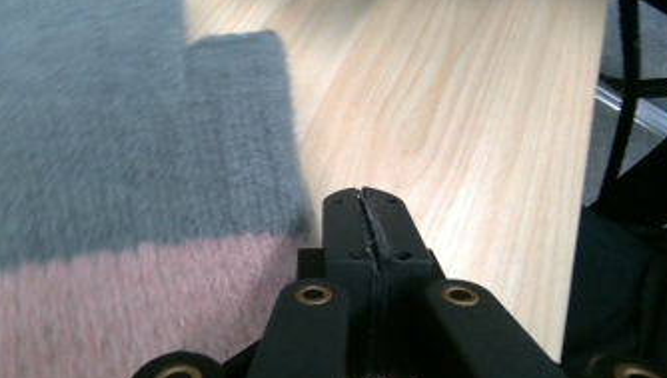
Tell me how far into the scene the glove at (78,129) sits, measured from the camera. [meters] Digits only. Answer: 0.124
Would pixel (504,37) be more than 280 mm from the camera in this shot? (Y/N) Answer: N
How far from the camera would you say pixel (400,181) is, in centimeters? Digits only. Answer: 14.9
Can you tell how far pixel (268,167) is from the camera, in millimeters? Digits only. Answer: 137
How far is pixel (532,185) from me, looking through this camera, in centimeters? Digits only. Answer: 16.6
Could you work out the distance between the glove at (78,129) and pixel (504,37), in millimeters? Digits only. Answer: 174
